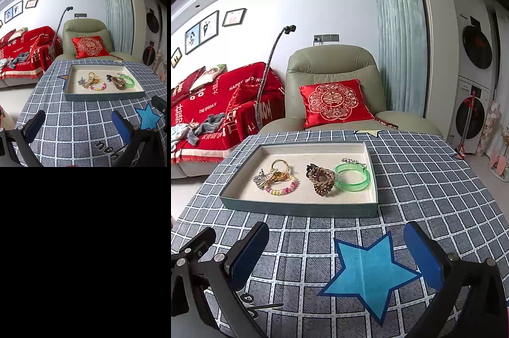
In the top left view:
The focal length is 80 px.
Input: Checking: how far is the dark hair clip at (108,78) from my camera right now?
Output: Roughly 0.319 meters
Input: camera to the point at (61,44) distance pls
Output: Roughly 1.390 meters
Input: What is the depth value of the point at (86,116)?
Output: Roughly 0.203 meters
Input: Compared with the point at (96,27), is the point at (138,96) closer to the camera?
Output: Yes
